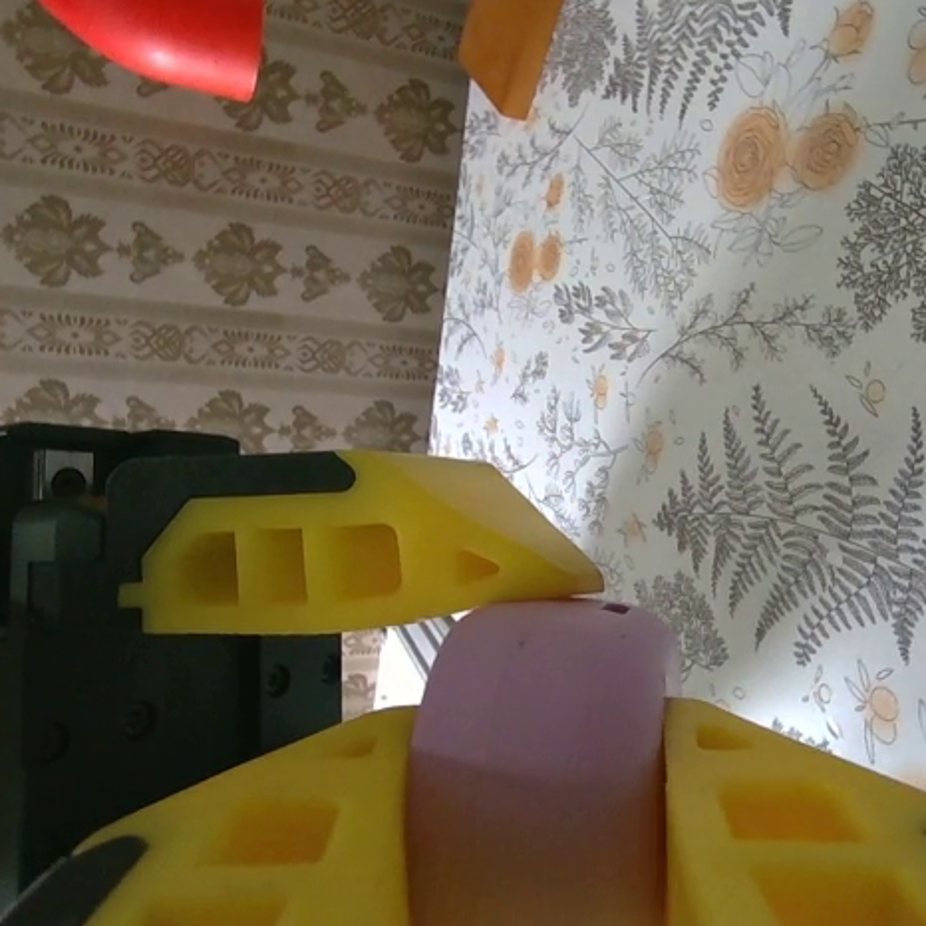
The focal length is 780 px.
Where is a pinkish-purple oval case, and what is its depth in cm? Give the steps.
Position in the image: (539, 736)
Endpoints: (411, 758), (663, 770)
Size in the image = sqrt((663 - 411)^2 + (770 - 758)^2) = 252 px
Physical size ≈ 2.5 cm
Distance from the camera = focal length * physical size / size in the image = 780 * 2.5 / 252 = 7.7 cm
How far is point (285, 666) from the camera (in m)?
0.157
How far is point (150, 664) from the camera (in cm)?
13.7
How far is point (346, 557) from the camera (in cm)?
11.1
